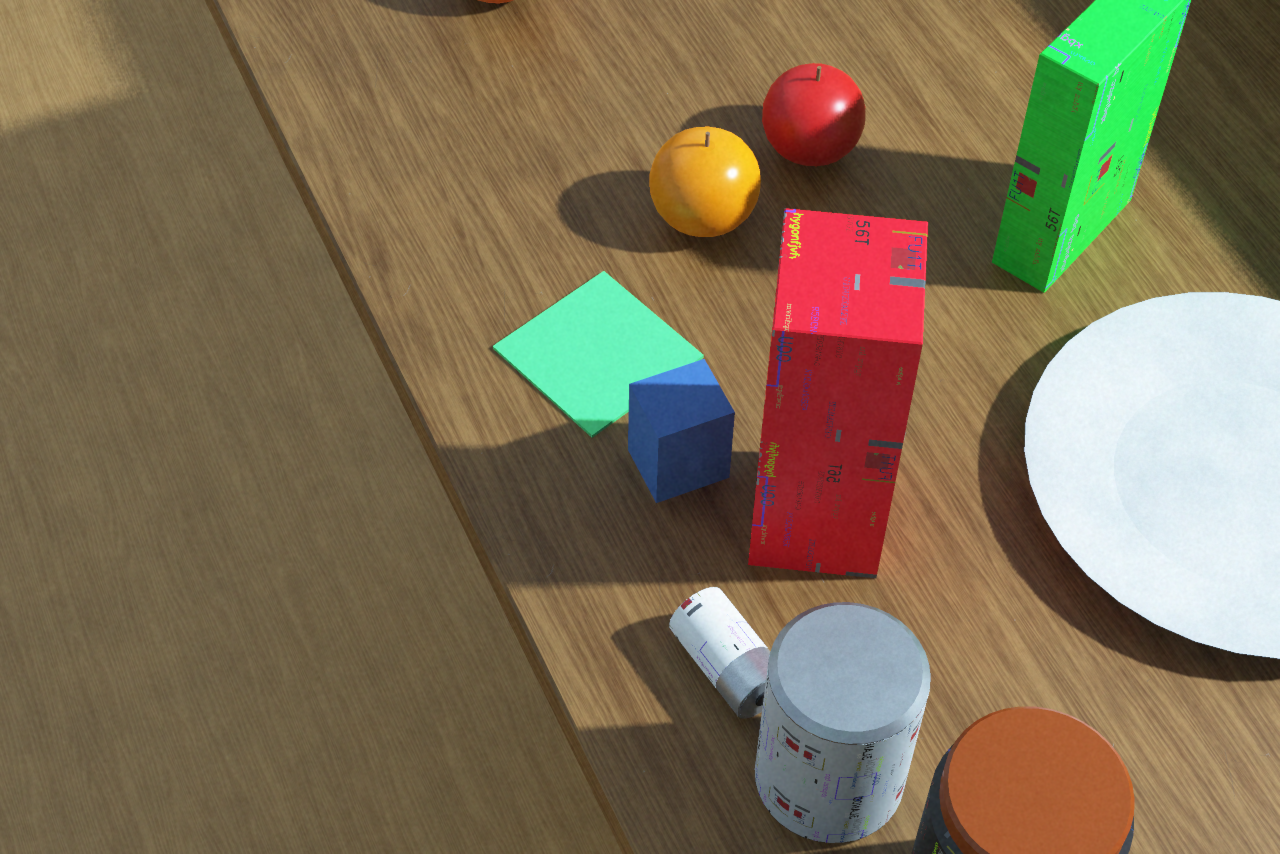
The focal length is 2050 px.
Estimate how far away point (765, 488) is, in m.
1.033
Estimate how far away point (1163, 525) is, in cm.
110.6
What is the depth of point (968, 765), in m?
0.872
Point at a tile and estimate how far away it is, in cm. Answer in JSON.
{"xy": [594, 351], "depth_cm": 117.4}
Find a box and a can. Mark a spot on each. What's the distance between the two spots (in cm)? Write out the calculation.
Box: pixel (837, 389), depth ≈ 96.2 cm
Can: pixel (840, 721), depth ≈ 91.2 cm
Difference across the image ≈ 14.9 cm
Depth difference = 96.2 - 91.2 = 5.0 cm
Distance = √(difference across the image² + depth difference²) = √(14.9² + 5.0²) = 15.7 cm
